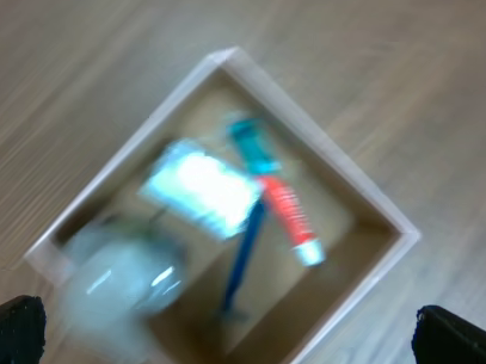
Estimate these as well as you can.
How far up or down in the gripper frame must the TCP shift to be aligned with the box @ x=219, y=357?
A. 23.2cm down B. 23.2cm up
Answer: A
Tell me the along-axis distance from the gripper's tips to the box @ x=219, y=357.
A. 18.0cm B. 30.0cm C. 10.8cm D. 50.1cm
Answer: A
